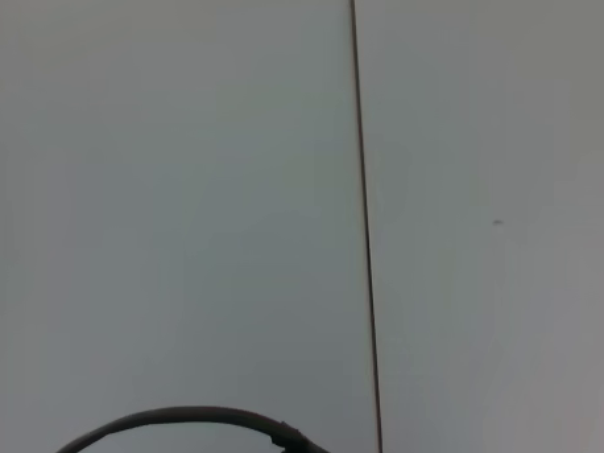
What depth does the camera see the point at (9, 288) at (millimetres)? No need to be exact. The depth is 499 millimeters.
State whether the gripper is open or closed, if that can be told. It can't be told, because no gripper fingers or jaws can be clearly made out in the photo.
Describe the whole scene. A plain, pale grey-white surface fills most of the view, split by a thin, dark, nearly vertical line right of centre. A small dark mark is on the right-hand part. A dark, curved, cable-like object arcs across the bottom left.
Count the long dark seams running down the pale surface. There is one long dark seam.
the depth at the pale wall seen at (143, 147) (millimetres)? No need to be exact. Close to 478 millimeters.
